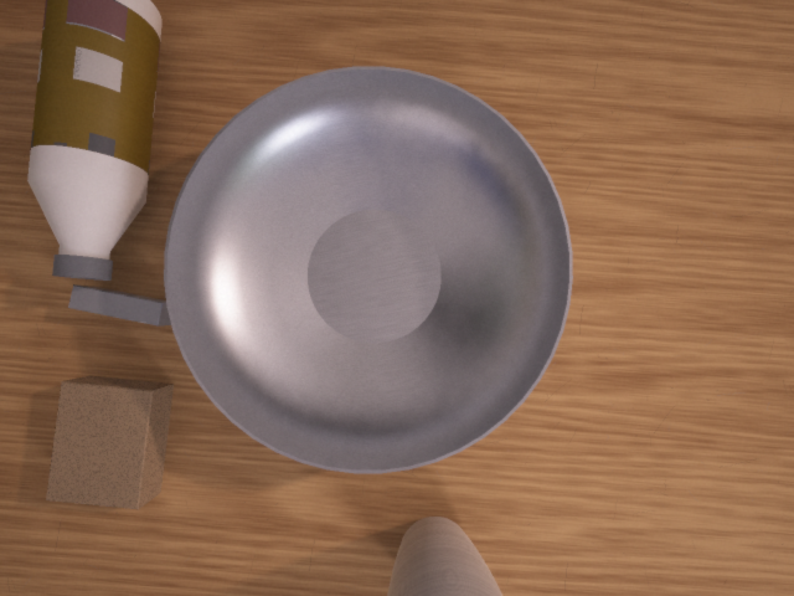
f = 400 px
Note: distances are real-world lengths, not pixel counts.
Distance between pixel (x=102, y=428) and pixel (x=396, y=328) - 8 in
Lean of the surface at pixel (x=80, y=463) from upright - 90 degrees
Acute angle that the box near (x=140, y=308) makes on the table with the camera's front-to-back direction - 80 degrees
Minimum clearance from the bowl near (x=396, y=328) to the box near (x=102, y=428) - 2 in
